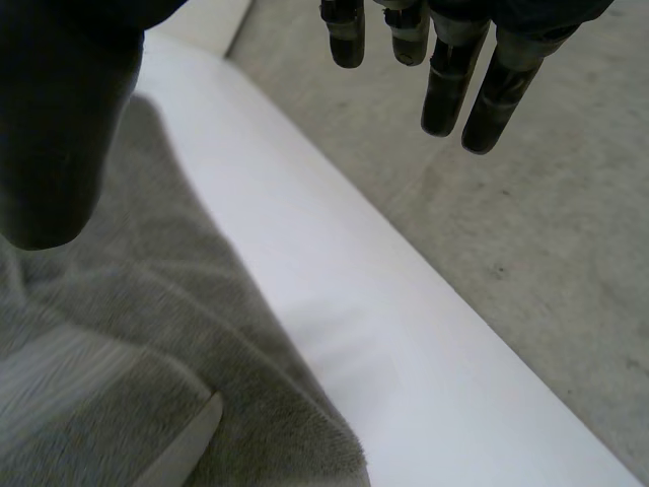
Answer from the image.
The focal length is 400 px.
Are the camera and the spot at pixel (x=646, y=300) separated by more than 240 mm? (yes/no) Yes.
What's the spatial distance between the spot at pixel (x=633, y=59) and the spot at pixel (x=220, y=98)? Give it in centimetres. Roughly 61.2 cm.
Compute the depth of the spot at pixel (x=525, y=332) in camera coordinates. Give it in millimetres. Roughly 600 mm.
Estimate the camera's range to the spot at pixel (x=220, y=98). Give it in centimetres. Roughly 70.4 cm.
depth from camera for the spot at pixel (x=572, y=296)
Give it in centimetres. Roughly 56.2 cm.
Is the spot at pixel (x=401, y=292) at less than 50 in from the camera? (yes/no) Yes.
